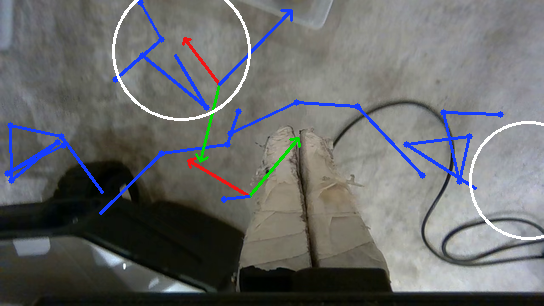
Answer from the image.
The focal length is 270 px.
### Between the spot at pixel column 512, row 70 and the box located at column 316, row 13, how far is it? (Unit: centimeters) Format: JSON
{"value_cm": 32.6}

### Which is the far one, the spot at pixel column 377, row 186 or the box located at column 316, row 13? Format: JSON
{"value": "spot at pixel column 377, row 186"}

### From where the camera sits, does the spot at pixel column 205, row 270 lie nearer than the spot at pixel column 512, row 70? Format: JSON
{"value": true}

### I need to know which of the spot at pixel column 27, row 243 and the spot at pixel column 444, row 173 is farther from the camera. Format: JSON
{"value": "spot at pixel column 444, row 173"}

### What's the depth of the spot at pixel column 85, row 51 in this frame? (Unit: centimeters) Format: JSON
{"value_cm": 44.4}

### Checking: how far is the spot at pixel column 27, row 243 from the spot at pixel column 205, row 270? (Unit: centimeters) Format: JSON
{"value_cm": 18.1}

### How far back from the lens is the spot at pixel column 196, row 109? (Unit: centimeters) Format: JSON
{"value_cm": 47.0}

